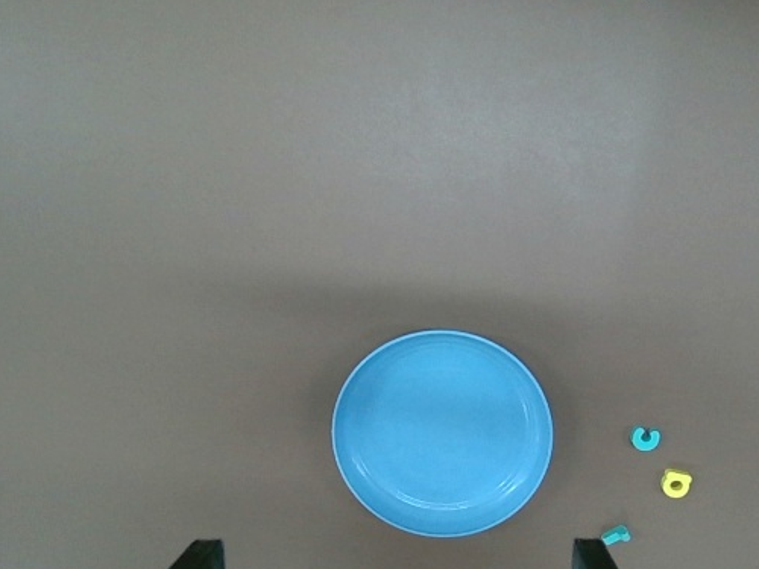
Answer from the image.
Check whether the camera can see a blue plate. Answer: Yes.
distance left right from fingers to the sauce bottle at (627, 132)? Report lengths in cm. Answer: I don't see the sauce bottle anywhere in the frame.
